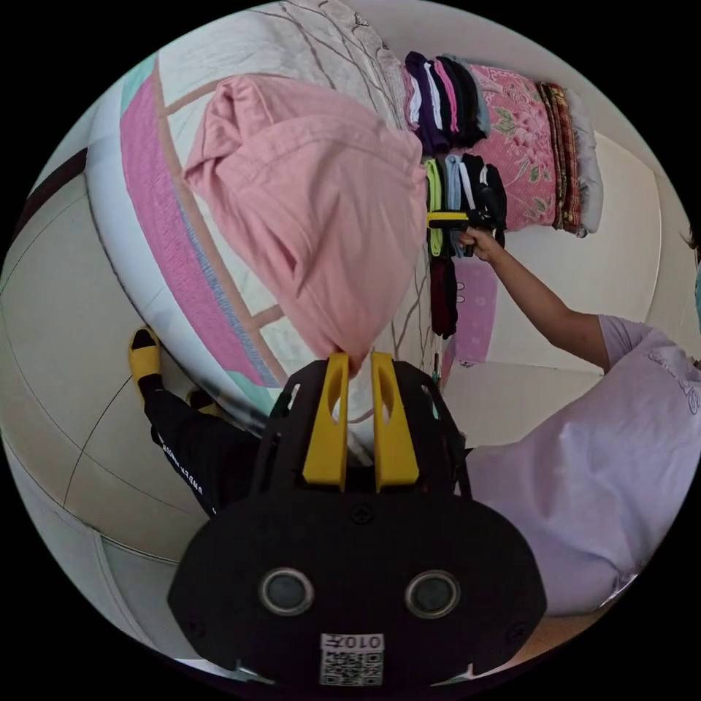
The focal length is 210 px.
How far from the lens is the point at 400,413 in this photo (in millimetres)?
84

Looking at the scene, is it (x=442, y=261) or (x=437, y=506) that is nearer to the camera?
(x=437, y=506)

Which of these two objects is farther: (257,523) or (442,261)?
(442,261)

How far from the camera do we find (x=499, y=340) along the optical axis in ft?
5.32

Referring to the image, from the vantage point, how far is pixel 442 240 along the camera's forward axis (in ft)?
2.12

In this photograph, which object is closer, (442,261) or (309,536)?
(309,536)

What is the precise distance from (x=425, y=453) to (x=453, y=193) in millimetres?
765

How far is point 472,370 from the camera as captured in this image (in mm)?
1820

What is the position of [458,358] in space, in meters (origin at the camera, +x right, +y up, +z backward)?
(1.071, 0.003, -1.931)

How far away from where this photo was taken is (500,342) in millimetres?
1632

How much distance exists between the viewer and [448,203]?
20.54 inches

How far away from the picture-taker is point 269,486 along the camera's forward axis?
0.192 feet

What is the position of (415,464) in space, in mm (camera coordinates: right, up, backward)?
(22, -37, -65)

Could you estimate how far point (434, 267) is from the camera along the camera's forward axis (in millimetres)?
712

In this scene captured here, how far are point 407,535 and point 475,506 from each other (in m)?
0.02

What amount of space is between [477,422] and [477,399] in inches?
8.89

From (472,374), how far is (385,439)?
2.07 metres

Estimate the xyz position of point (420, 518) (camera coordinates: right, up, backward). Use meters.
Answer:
(0.019, -0.044, -0.044)

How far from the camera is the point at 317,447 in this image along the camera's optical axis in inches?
2.82
